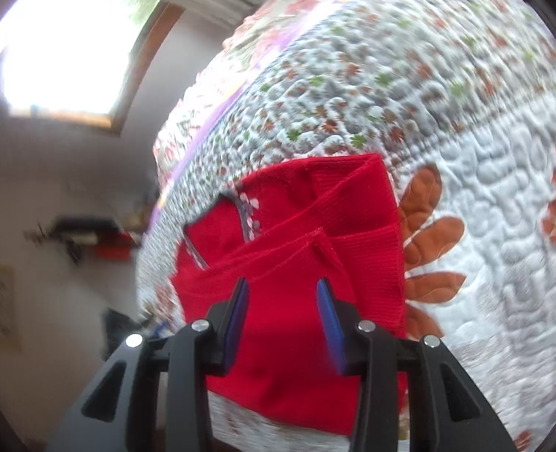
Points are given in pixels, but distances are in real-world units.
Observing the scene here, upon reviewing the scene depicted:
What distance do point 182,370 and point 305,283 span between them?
15.7cm

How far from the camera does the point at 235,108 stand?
0.761 feet

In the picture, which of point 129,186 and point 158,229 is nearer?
point 158,229

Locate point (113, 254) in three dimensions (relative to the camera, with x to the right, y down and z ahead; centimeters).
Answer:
(-174.3, 28.8, 188.9)

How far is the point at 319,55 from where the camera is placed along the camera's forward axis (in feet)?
0.50

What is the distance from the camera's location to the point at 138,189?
2.41m

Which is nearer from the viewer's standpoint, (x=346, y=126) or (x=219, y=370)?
(x=219, y=370)

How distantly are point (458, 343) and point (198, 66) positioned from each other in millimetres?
1971

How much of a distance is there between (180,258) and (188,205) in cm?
13.4

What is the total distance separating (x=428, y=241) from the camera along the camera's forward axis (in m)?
0.14

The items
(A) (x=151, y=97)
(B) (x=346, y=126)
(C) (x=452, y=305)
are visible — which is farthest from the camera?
(A) (x=151, y=97)

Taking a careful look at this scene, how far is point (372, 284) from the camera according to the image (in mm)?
160

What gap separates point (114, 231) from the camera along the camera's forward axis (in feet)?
5.86

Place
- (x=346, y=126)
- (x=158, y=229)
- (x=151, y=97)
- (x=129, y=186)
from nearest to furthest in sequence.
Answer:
(x=346, y=126) → (x=158, y=229) → (x=151, y=97) → (x=129, y=186)

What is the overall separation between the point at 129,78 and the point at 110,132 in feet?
2.06

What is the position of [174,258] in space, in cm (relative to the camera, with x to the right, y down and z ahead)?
(-22.9, 7.2, 45.3)

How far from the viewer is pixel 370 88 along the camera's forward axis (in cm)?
14.0

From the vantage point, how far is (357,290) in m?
0.17

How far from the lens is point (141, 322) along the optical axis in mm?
406

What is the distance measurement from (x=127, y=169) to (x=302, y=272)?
8.618ft

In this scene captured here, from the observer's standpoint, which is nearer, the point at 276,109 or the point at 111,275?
the point at 276,109

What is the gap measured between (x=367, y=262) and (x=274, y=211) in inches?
4.09

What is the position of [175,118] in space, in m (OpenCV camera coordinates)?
(-0.623, -0.656, 1.144)
